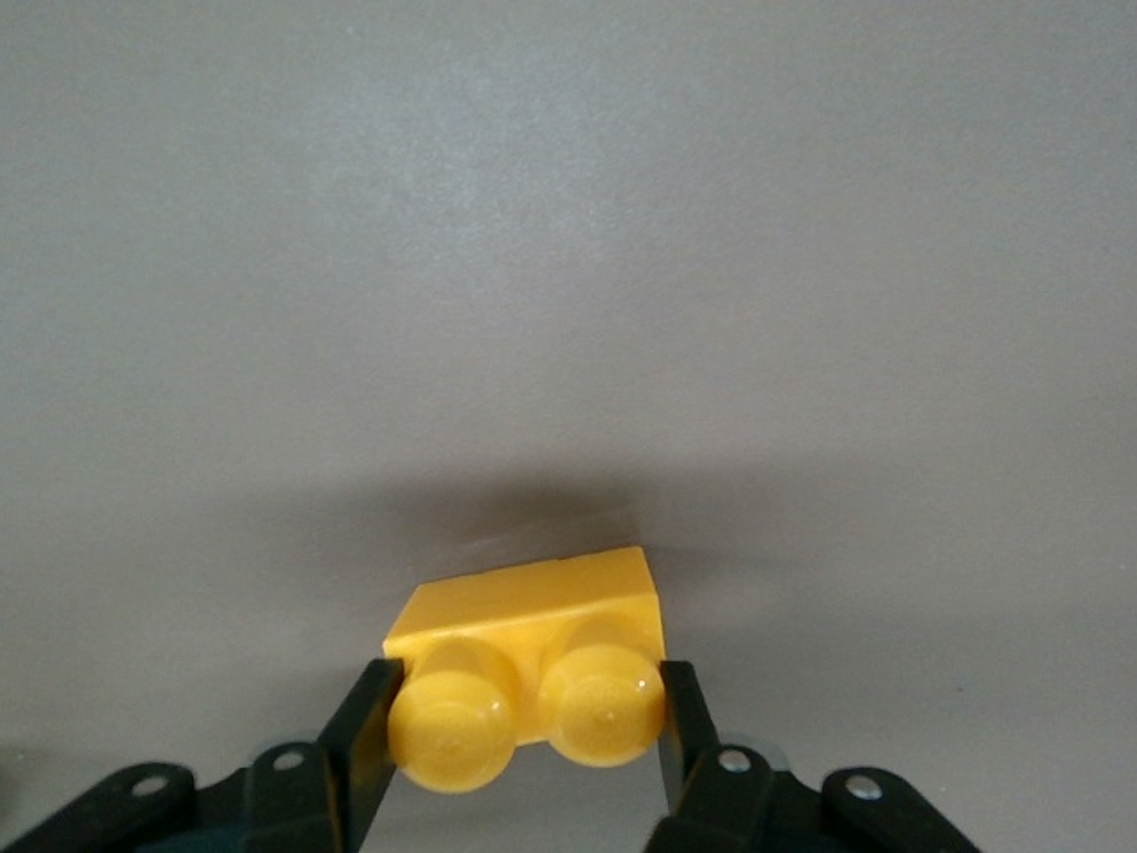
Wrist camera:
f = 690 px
### How far should the jaws open to grab the yellow block? Measure in inches.
2.2 inches

